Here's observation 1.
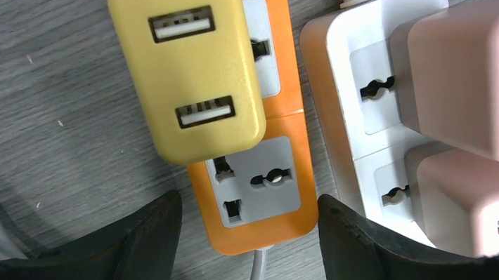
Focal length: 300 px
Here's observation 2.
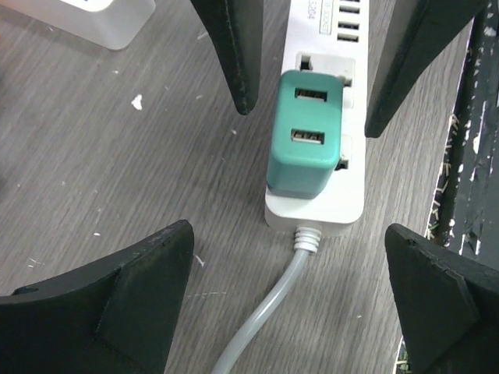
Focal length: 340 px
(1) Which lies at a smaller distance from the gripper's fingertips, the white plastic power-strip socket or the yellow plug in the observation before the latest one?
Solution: the white plastic power-strip socket
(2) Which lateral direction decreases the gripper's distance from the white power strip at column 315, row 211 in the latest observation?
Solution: right
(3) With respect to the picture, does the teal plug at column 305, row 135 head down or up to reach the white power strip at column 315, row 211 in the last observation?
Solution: down
